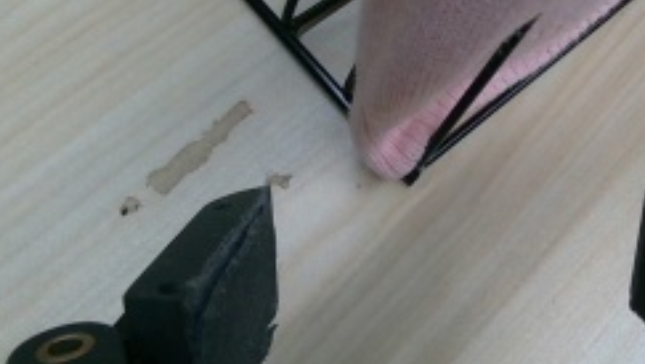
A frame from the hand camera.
Prompt: What's the distance to the spot at pixel (473, 70) from the camera position? [meters] Just the number.
Response: 0.112

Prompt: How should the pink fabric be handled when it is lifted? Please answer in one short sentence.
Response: Grasp a fold of it gently and lift it slowly so that it does not snag on the black wires.

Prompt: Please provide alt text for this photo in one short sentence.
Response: A dark gripper finger points towards pink fabric in a black wire frame on a pale, worn wooden surface.

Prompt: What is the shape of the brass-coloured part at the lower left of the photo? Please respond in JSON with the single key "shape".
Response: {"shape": "ring"}

Prompt: What's the spatial distance between the spot at pixel (157, 354) and the spot at pixel (534, 346)? [meters] Just the number.
Response: 0.126

Prompt: Roughly how far is the tabletop seen at (3, 73) from the spot at pixel (367, 272) in the actual scene? [meters] Just the number.
Response: 0.131

Prompt: How far from the camera would you say the tabletop seen at (3, 73) is? [meters] Just the number.
Response: 0.197

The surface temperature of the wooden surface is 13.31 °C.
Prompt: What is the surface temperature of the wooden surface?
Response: 13.31 °C

